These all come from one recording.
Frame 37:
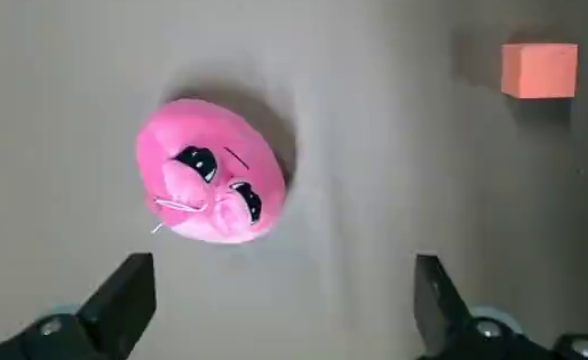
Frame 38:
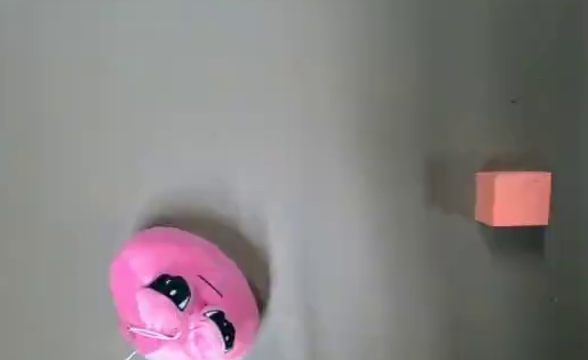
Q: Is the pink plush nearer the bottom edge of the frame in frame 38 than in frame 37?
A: yes
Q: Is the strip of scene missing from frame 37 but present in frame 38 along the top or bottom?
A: top
